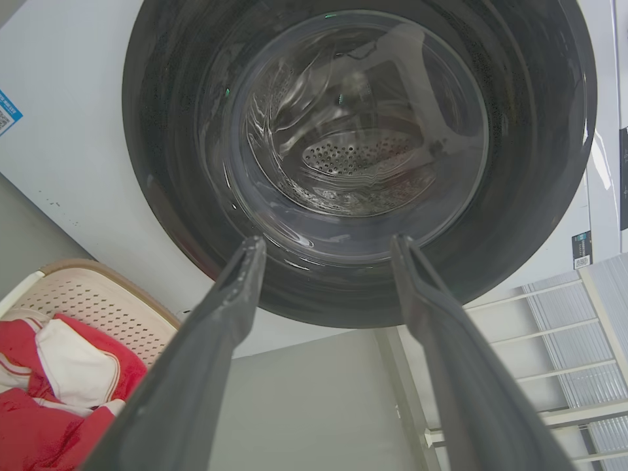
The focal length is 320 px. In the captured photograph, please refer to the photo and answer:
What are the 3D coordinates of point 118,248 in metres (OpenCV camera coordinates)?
(-0.323, 0.021, 0.547)

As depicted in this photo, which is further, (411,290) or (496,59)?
(496,59)

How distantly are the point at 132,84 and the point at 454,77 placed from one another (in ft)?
1.118

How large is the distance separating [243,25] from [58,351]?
1.564ft

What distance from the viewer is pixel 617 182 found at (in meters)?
0.372

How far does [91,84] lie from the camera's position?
0.382 meters

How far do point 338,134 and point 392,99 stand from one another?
0.270 ft

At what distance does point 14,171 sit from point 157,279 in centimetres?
26.0

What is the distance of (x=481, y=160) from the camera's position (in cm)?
35.5

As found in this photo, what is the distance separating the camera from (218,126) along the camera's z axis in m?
0.389

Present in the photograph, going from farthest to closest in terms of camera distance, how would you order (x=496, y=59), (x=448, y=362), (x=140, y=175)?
(x=140, y=175)
(x=496, y=59)
(x=448, y=362)

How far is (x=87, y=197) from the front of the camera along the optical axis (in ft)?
1.602

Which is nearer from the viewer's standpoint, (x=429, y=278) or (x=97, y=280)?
(x=429, y=278)

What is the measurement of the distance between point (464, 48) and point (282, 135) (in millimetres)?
241

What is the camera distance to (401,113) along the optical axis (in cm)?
38.2

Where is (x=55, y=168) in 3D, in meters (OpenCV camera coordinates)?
(-0.369, -0.096, 0.466)

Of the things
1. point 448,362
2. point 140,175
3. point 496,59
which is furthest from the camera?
point 140,175

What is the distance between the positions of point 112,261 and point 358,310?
0.427 meters

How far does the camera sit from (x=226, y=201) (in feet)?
1.422

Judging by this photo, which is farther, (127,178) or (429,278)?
(127,178)

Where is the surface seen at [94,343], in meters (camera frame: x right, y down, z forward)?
(-0.332, 0.163, 0.502)

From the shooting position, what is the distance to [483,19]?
10.49 inches

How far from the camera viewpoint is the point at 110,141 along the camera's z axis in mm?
425
